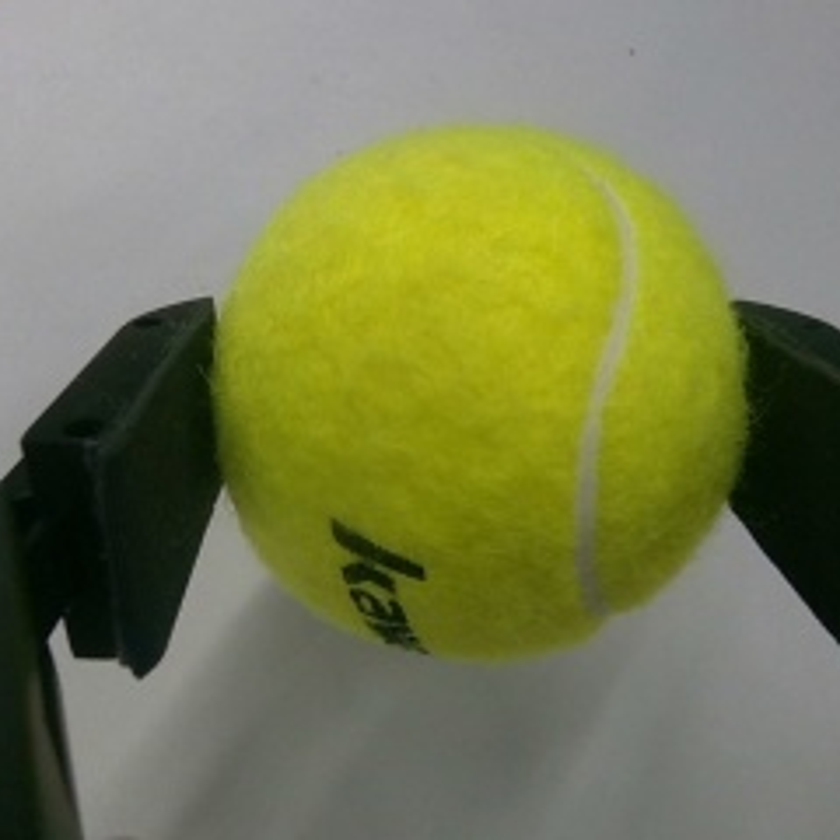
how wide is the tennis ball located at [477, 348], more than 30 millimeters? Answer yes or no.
yes
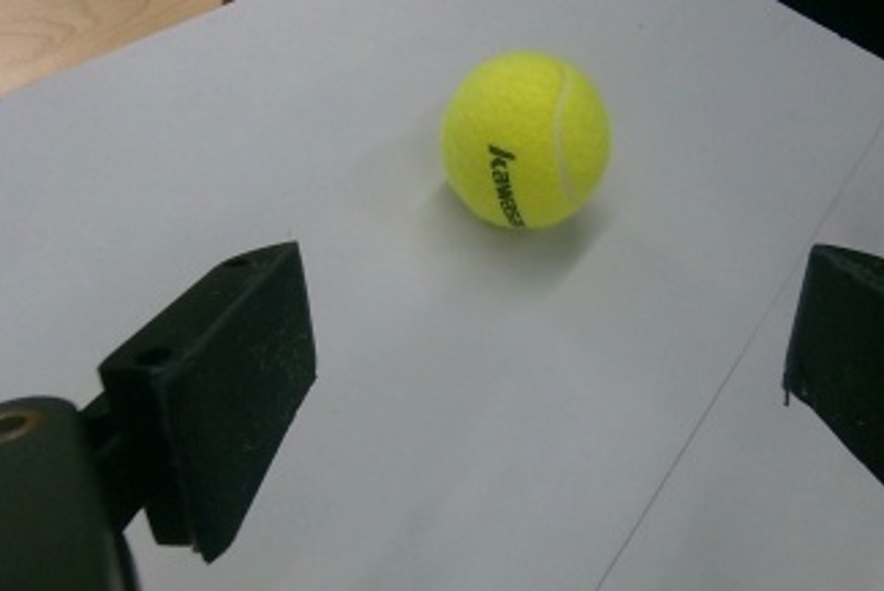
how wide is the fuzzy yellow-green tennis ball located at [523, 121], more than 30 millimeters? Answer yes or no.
yes
